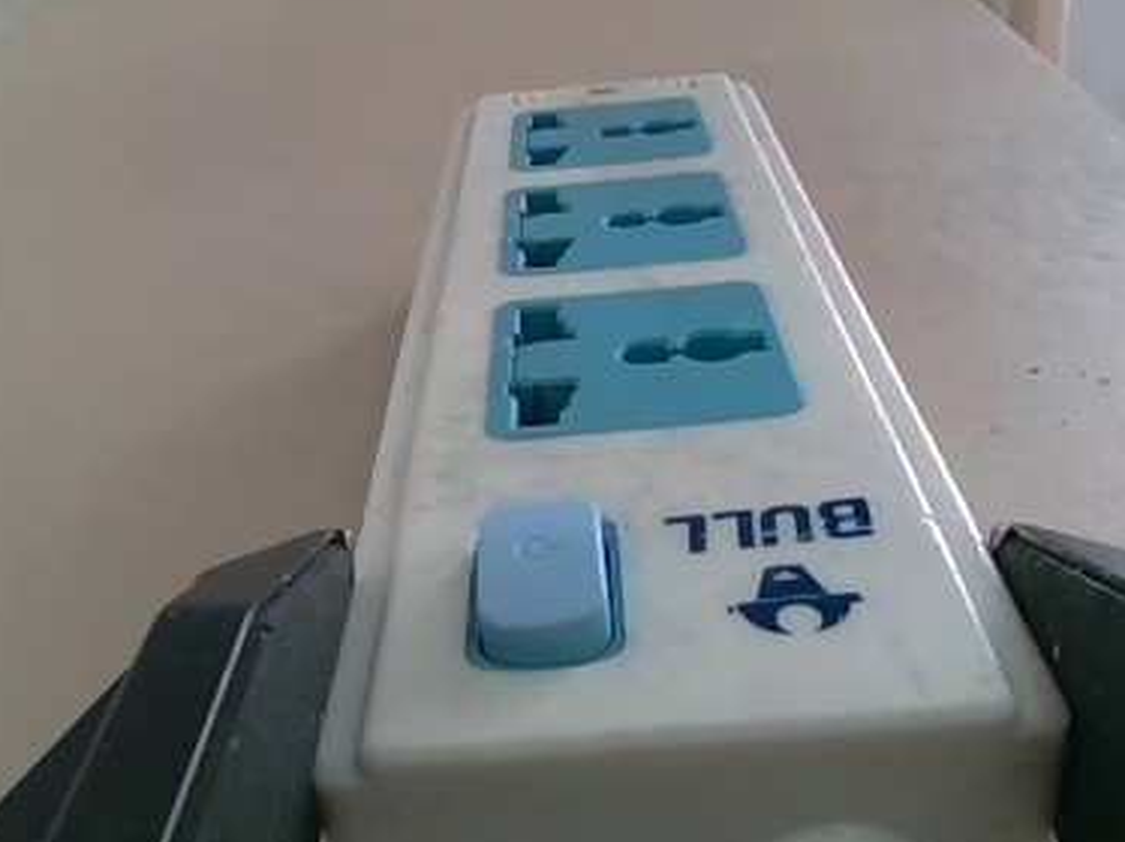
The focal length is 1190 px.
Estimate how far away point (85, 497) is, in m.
0.178
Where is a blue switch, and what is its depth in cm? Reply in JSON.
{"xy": [536, 590], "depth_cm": 9.5}
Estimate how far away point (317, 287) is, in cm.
23.4
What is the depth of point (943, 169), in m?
0.252
